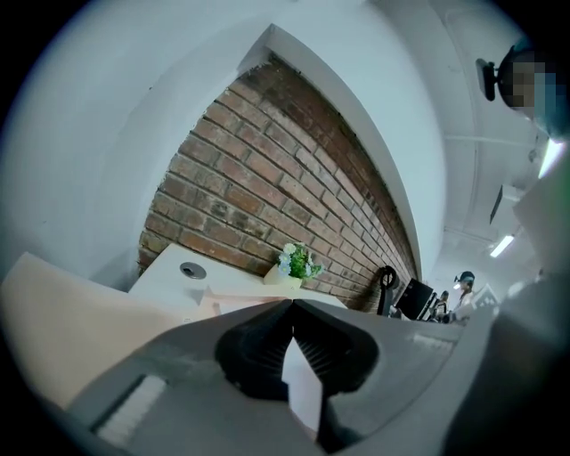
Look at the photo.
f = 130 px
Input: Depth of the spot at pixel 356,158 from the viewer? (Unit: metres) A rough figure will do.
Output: 0.52
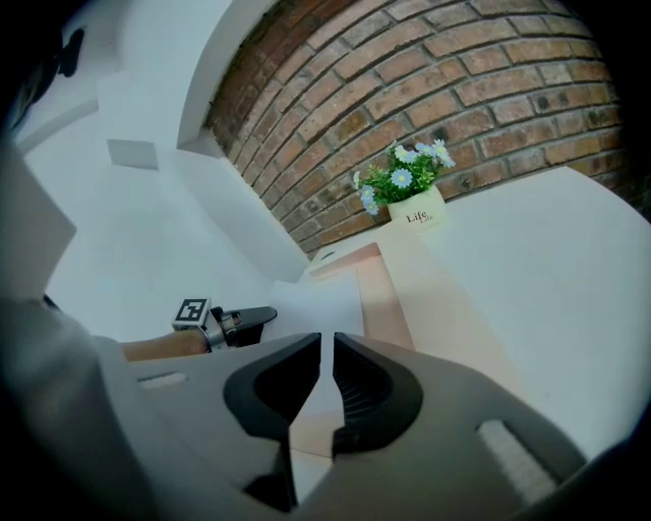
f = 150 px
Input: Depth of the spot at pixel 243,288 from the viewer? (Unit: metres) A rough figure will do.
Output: 0.49
